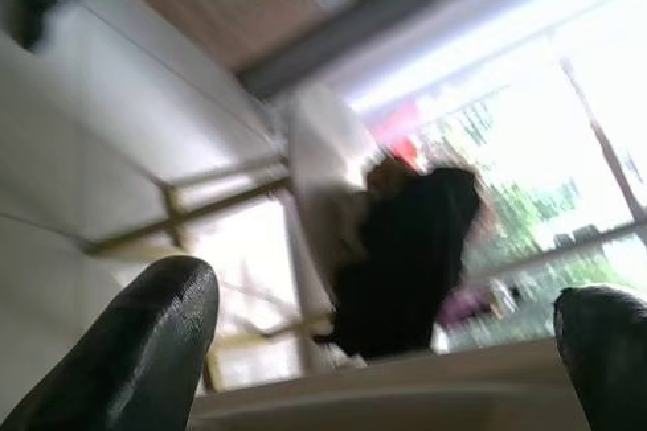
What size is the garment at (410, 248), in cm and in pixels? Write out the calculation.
True size ≈ 34.1 cm
Endpoints: (362, 356), (447, 168)
Size in the image = √((447 - 362)² + (356 - 168)²) = 206 px
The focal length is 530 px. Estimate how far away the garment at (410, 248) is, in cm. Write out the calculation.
Distance from the camera = focal length × true size / size in the image = 530 × 34.1 / 206 = 87.7 cm
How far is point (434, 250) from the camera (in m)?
0.834
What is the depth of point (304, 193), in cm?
80.2
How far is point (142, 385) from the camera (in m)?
0.066
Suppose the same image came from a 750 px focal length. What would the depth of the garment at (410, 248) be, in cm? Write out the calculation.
Distance from the camera = focal length × true size / size in the image = 750 × 34.1 / 206 = 124.2 cm
